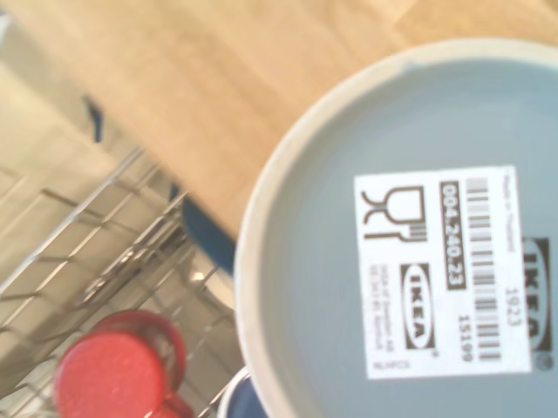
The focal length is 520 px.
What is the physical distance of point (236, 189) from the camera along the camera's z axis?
19.1 cm

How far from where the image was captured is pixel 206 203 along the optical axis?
0.190m
